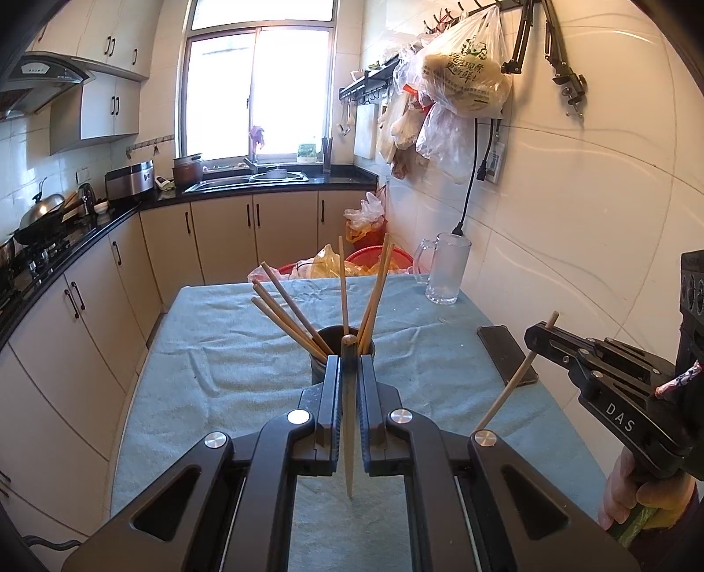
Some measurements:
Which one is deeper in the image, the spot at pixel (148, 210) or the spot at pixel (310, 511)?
the spot at pixel (148, 210)
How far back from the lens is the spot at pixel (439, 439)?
I'd estimate 0.067 m.
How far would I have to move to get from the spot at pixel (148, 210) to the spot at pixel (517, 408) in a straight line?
~1.785 m
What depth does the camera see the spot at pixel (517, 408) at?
Maybe 0.357 m.
